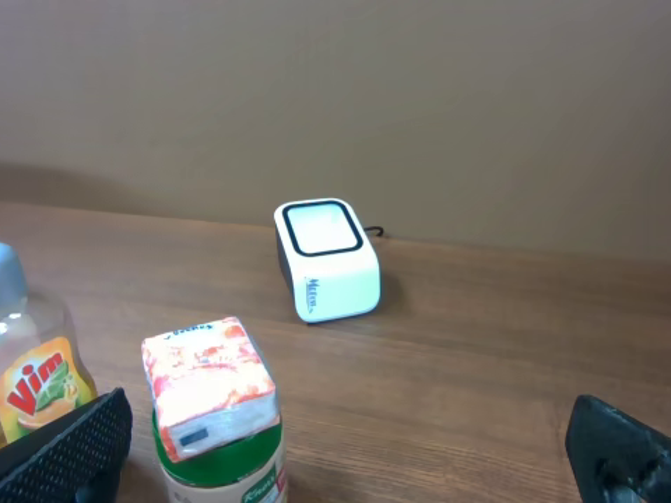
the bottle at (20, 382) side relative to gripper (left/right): left
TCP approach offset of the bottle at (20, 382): 11 centimetres
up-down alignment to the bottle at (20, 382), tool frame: down 9 centimetres
